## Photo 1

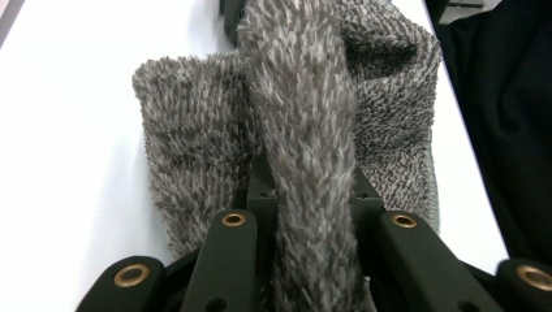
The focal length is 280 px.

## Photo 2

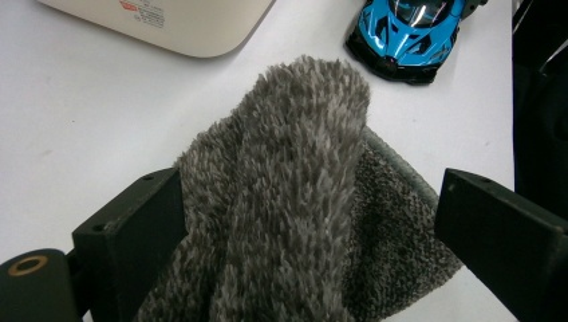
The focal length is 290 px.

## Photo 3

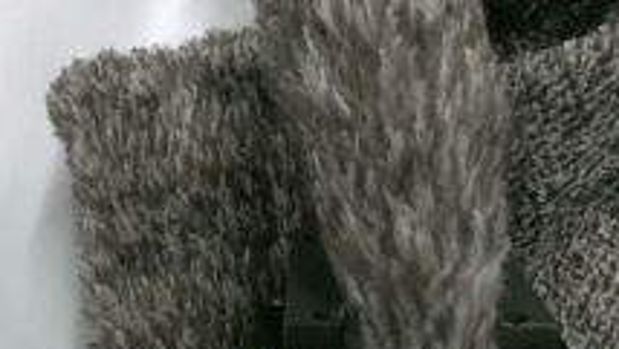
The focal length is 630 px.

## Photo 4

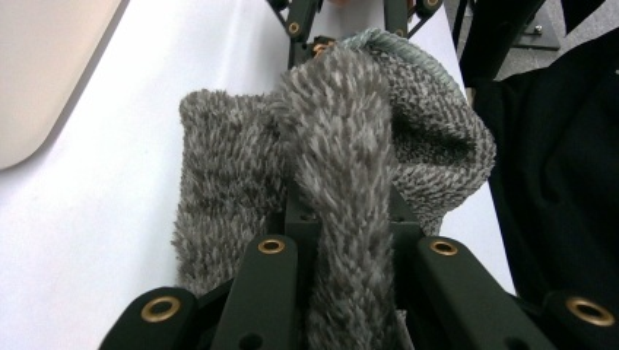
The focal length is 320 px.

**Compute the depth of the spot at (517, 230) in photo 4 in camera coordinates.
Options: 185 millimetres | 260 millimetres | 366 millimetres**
260 millimetres

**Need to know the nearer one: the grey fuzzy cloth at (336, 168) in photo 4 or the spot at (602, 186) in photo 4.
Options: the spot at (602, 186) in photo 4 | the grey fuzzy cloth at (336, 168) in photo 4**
the grey fuzzy cloth at (336, 168) in photo 4

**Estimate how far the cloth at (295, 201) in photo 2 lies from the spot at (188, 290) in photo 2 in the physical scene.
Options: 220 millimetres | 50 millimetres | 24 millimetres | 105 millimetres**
50 millimetres

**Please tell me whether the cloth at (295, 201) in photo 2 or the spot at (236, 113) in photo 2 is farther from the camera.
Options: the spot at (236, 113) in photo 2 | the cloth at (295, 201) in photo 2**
the spot at (236, 113) in photo 2

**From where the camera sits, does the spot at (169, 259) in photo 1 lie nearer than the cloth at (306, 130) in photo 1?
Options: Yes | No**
No

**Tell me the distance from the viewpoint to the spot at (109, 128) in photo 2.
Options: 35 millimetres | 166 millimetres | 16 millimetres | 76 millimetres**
166 millimetres

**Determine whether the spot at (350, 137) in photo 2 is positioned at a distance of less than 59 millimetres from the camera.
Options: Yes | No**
No

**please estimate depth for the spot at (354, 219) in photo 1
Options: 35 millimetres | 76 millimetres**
76 millimetres

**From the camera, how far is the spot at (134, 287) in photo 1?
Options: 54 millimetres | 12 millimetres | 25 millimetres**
54 millimetres

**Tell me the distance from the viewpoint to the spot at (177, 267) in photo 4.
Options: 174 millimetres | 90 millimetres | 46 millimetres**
174 millimetres

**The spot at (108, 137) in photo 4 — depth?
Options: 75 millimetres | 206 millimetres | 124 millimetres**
206 millimetres

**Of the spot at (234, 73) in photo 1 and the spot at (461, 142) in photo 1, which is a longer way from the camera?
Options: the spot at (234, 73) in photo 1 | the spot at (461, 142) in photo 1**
the spot at (461, 142) in photo 1

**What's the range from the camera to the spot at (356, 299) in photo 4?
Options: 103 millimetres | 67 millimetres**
67 millimetres

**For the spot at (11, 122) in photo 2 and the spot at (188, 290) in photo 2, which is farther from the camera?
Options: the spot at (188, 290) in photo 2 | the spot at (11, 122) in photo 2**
the spot at (11, 122) in photo 2

